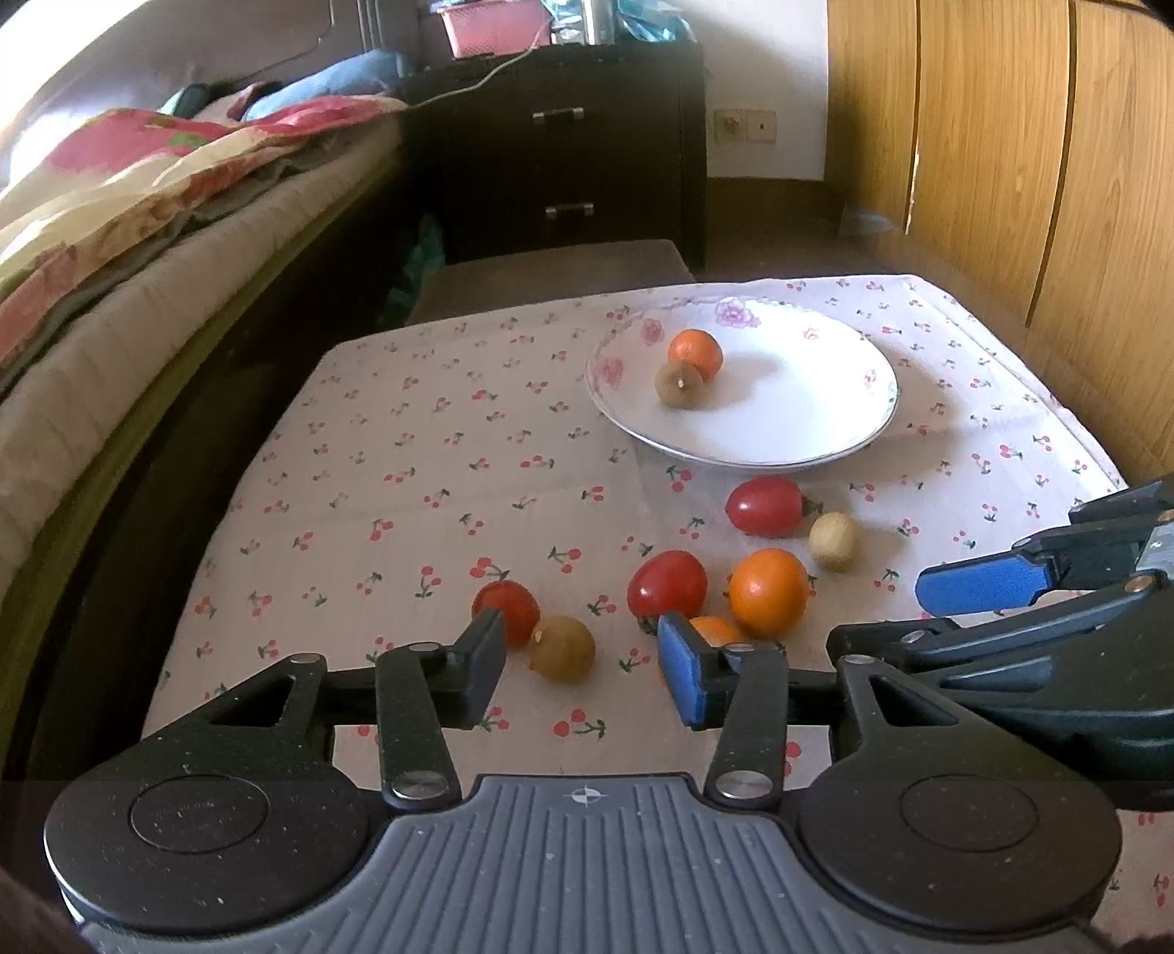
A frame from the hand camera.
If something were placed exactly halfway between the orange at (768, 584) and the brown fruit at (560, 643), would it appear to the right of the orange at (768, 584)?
No
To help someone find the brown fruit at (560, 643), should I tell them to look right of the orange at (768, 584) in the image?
No
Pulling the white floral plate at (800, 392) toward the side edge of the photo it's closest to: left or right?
Right
